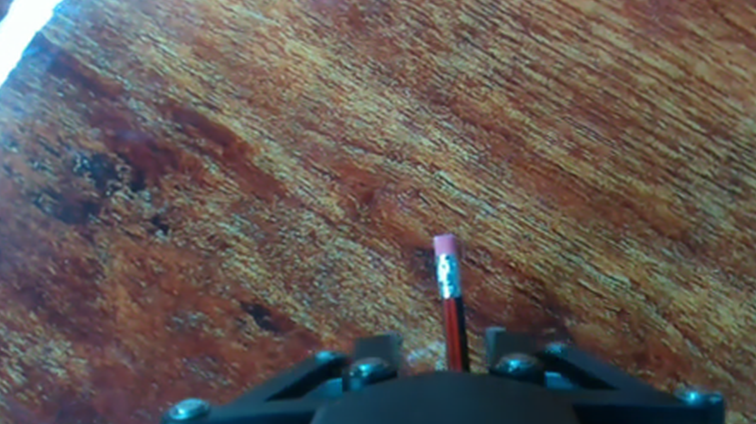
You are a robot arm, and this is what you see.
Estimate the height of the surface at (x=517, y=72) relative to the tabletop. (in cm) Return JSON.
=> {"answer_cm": 0.0}
